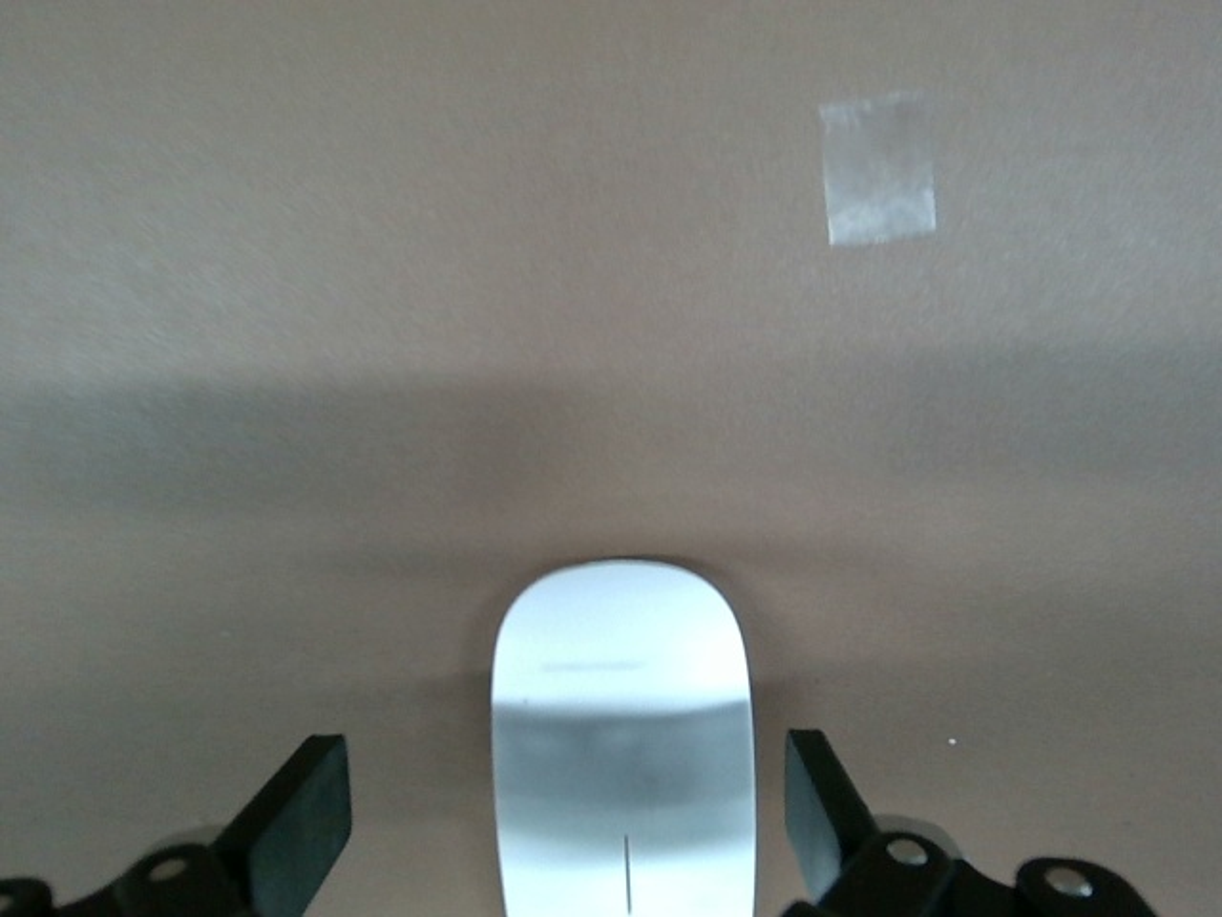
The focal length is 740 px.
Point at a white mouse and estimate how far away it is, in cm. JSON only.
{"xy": [621, 688], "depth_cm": 16.8}
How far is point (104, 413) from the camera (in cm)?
17.1
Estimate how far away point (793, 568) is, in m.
0.18
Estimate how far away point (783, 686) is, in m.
0.18
